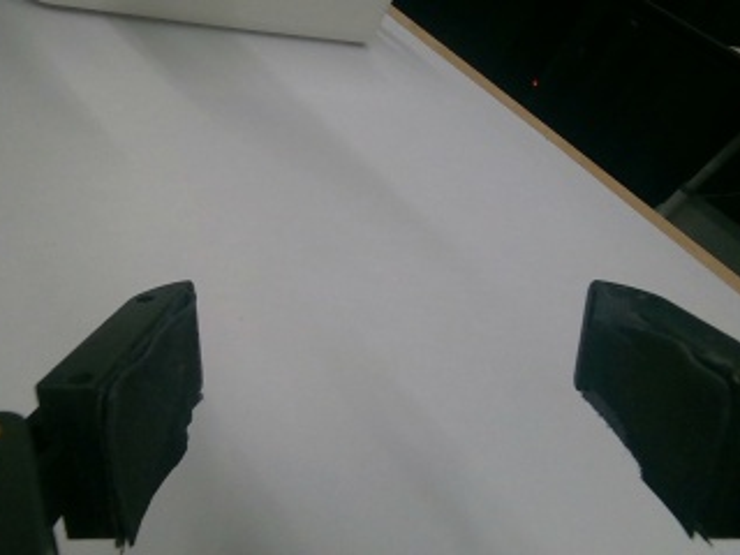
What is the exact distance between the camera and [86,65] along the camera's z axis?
0.243 m

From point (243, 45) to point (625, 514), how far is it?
1.097ft

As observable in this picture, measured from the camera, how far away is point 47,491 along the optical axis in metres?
0.061

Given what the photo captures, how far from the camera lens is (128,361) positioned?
2.64 inches

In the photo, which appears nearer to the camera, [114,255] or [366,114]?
[114,255]

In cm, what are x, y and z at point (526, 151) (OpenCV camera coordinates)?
(12.4, -10.1, 40.7)

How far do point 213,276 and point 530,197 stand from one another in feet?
0.790

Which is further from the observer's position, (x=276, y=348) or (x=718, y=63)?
(x=718, y=63)

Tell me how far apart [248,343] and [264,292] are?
2.6 centimetres

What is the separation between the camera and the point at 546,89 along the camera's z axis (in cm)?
153.1

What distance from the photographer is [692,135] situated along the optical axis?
5.036 ft

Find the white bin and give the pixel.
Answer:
[237, 19]

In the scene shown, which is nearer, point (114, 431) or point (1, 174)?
point (114, 431)

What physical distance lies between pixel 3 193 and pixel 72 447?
0.154 m

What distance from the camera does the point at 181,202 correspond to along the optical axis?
206 millimetres

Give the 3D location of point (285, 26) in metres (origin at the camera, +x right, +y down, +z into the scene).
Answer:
(-0.061, -0.181, 0.358)

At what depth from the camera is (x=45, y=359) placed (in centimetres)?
13.9

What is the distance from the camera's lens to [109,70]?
24.9 cm
